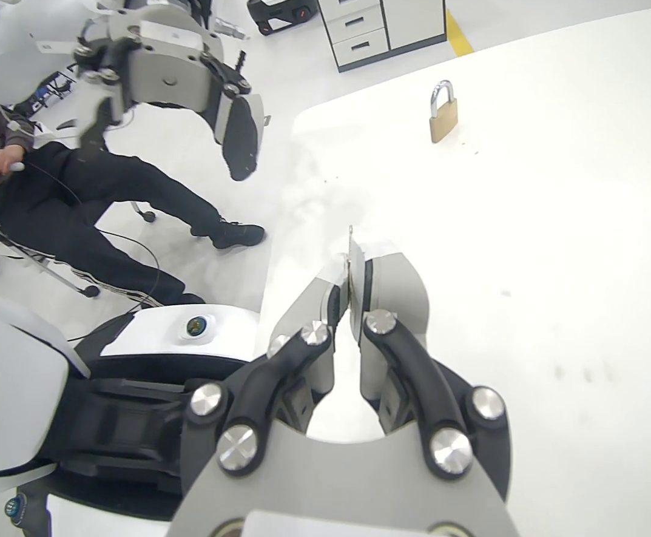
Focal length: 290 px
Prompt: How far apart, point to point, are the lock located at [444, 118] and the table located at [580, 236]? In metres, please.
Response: 0.197m

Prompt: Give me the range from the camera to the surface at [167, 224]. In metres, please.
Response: 1.664m

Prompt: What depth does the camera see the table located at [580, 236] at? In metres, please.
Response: 0.224m

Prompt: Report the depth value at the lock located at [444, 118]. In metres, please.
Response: 0.326m

